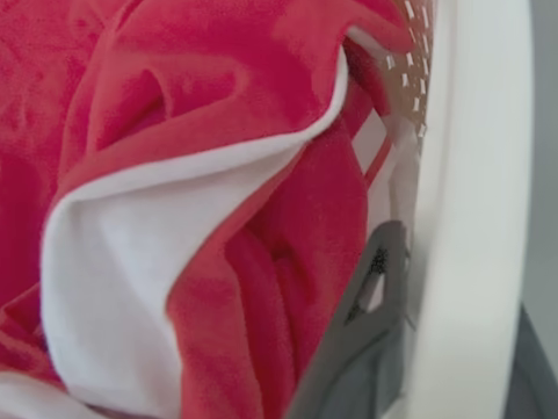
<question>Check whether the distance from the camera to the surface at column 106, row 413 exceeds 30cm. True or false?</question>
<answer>false</answer>
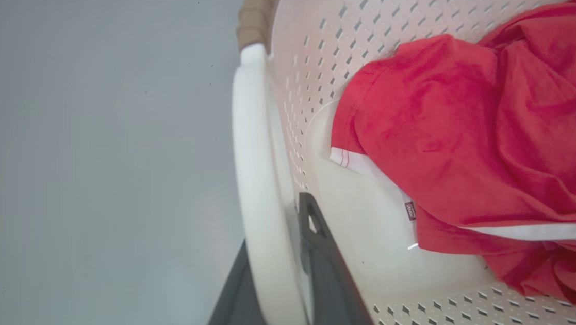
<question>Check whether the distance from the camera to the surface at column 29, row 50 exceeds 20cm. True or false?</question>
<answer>true</answer>
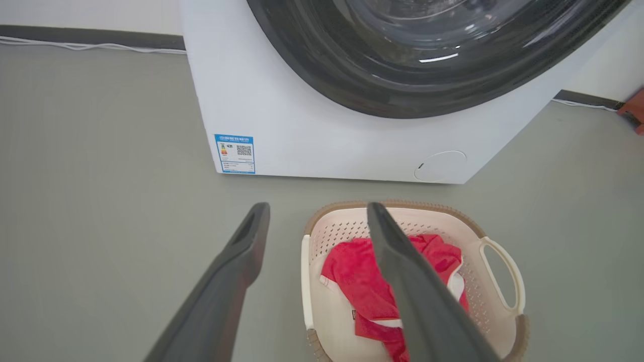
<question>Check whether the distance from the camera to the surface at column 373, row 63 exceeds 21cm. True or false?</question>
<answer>true</answer>
